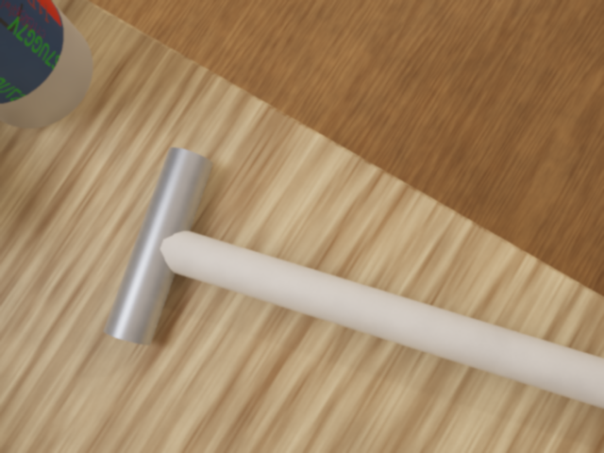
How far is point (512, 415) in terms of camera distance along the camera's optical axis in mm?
322

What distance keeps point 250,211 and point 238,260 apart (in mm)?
40

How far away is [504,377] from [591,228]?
87.1 cm

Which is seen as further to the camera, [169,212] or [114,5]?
[114,5]

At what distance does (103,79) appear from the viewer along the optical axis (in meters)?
0.38

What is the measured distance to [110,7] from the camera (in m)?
1.24

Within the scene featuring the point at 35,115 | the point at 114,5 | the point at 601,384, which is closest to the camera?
the point at 601,384

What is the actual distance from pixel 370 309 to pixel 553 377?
98mm

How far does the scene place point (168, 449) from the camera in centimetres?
33.2

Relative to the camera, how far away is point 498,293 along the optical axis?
1.097 ft

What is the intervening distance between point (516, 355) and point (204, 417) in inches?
6.81

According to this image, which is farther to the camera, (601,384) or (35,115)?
(35,115)

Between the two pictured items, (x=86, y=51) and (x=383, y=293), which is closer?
(x=383, y=293)

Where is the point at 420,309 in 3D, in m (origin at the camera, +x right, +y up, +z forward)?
(0.063, -0.044, 0.314)

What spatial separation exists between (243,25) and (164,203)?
0.96 meters

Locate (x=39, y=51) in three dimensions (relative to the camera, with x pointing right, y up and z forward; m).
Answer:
(-0.141, 0.094, 0.317)

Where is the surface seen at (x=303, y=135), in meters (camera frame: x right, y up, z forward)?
(0.001, 0.055, 0.359)

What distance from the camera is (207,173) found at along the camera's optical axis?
1.126ft

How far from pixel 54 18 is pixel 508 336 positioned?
30.0 cm

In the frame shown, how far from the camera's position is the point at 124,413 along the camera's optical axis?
0.34 meters

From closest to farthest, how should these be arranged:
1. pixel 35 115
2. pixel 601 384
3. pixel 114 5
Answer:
pixel 601 384, pixel 35 115, pixel 114 5

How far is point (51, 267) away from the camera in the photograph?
0.36 meters

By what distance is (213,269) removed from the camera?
0.32 metres
